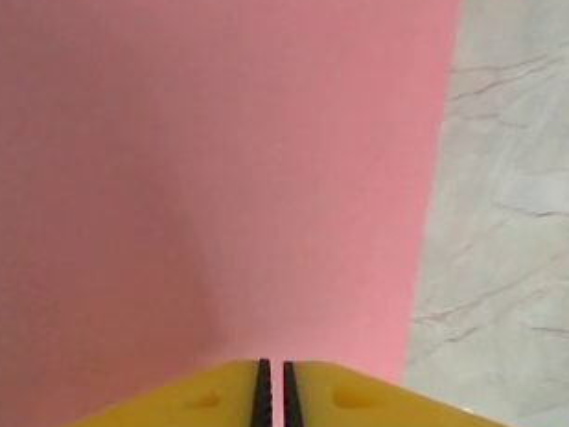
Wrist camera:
Question: Judging from the image, how far is the pink paper @ <63, 11> from the spot at <501, 168>?
Answer: 3.2 in

Question: what's the real distance the spot at <282, 61> to the spot at <43, 39>
Answer: 1.3 in

Question: When you look at this photo, can you tell me which of the two, the spot at <282, 61> or the spot at <501, 168>, is positioned farther away from the camera that took it?
Answer: The spot at <501, 168>

